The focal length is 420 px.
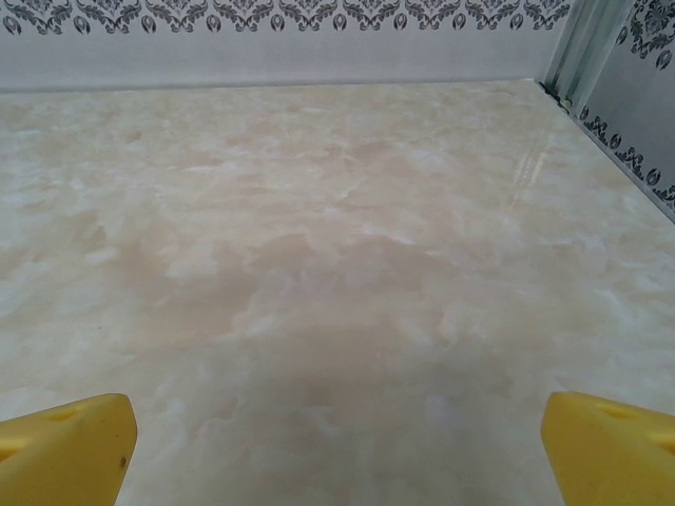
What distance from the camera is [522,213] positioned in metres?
0.273

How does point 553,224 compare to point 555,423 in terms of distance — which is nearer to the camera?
point 555,423

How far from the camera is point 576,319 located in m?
0.214

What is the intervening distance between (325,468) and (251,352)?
0.063m

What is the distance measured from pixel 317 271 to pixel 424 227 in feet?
0.249

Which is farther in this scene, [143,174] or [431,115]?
[431,115]

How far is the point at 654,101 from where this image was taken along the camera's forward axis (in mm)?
353

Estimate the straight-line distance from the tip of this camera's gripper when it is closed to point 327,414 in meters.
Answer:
0.090

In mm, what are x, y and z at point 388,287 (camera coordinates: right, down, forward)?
(28, 16, 226)

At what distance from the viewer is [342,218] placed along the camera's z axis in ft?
0.867

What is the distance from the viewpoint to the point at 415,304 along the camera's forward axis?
21.9cm

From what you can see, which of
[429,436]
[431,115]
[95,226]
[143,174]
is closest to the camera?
[429,436]

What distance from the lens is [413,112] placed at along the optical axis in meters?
0.363

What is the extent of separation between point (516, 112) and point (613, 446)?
1.176 ft

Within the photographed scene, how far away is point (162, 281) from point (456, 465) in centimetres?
16.9

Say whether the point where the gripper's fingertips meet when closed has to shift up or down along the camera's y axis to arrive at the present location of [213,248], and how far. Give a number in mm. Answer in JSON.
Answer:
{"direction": "up", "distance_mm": 41}

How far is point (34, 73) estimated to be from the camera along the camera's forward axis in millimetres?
391

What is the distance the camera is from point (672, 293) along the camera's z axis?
0.229 meters

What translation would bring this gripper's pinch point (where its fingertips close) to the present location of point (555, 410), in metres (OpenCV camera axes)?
(0.047, -0.002, -0.004)

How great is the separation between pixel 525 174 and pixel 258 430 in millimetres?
254

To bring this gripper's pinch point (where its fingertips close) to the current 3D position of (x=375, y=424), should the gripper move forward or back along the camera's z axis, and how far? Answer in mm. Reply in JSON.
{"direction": "forward", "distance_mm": 81}

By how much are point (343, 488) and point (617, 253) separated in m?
0.212

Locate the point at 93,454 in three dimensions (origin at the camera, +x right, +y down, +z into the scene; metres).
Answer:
(-0.047, 0.038, 0.080)

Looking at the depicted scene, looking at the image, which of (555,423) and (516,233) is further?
(516,233)

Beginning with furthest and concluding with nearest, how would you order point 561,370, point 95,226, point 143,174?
point 143,174 > point 95,226 > point 561,370

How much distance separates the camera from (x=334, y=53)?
40.9 centimetres

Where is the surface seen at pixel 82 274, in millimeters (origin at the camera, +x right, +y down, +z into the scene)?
(-141, 9, 227)
